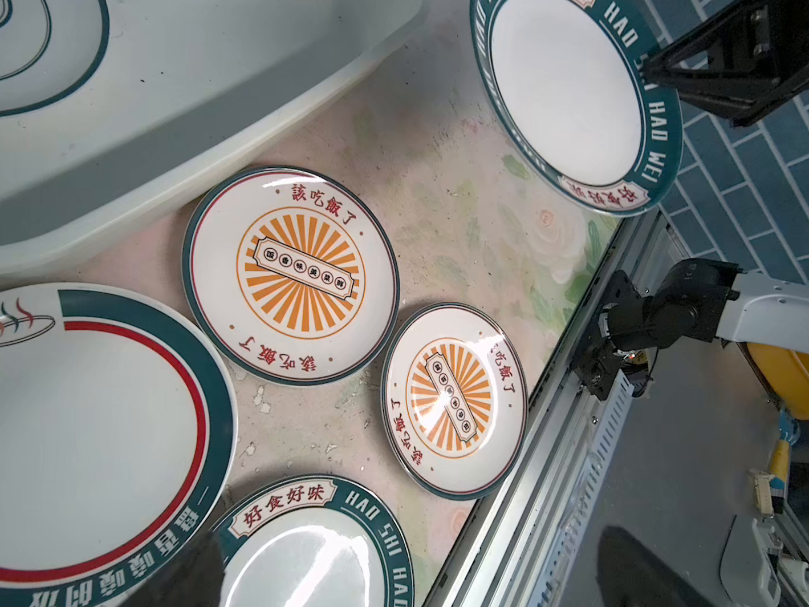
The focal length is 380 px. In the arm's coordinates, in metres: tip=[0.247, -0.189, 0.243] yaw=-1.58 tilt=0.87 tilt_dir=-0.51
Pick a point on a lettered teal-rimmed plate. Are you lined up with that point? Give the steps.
Lettered teal-rimmed plate: pixel (311, 541)
Spot straight below the gripper: (251, 476)
Error right in the picture ≈ 0.047 m
Error up in the picture ≈ -0.047 m
Picture right, in the arm's axes = (cos(yaw), sin(yaw)) = (cos(-1.58), sin(-1.58)) = (-0.009, -1.000)
Picture up, in the arm's axes = (-sin(yaw), cos(yaw)) = (1.000, -0.009)
Move = error right · picture right + error up · picture up = 0.047 · (-0.009, -1.000) + (-0.047) · (1.000, -0.009) = (-0.047, -0.047) m
Target = tip + move = (0.247, -0.189) + (-0.047, -0.047) = (0.200, -0.236) m
Distance to move = √((-0.047)² + (-0.047)²) = 0.066 m
Lined up (within 0.02 m)? 0.066 ≥ 0.02, so no
